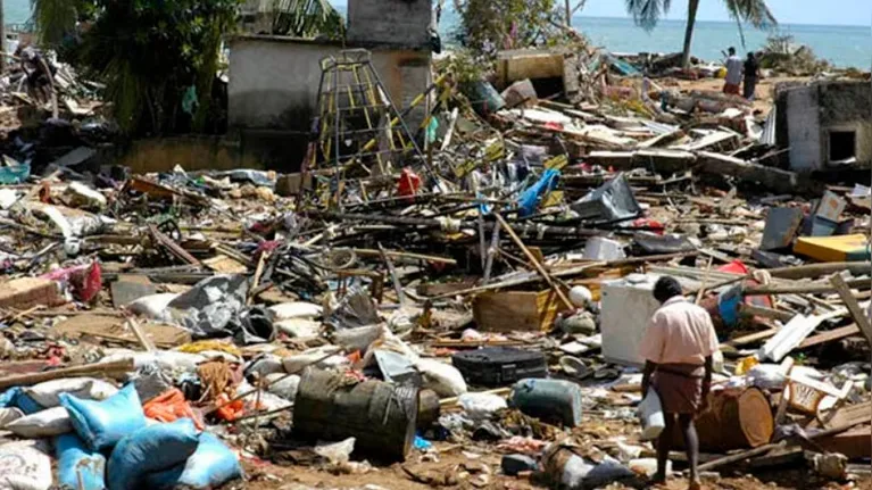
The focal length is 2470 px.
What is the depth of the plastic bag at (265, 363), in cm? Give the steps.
Endpoints: (243, 371), (282, 363)
Real size ≈ 27.8 cm
Size in the image = √((282 - 243)² + (371 - 363)²) = 40 px
Depth = focal length · real size / size in the image = 2470 · 27.8 / 40 = 1716.7 cm
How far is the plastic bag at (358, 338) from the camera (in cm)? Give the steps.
Endpoints: (333, 340), (384, 332)
Real size ≈ 39.0 cm
Size in the image = √((384 - 333)² + (340 - 332)²) = 52 px
Depth = focal length · real size / size in the image = 2470 · 39.0 / 52 = 1852.5 cm
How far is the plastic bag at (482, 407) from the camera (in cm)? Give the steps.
Endpoints: (458, 404), (507, 403)
Real size ≈ 31.5 cm
Size in the image = √((507 - 458)² + (404 - 403)²) = 49 px
Depth = focal length · real size / size in the image = 2470 · 31.5 / 49 = 1587.9 cm
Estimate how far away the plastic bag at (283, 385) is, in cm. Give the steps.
Endpoints: (266, 378), (300, 378)
Real size ≈ 23.2 cm
Size in the image = 300 - 266 = 34 px
Depth = focal length · real size / size in the image = 2470 · 23.2 / 34 = 1685.4 cm
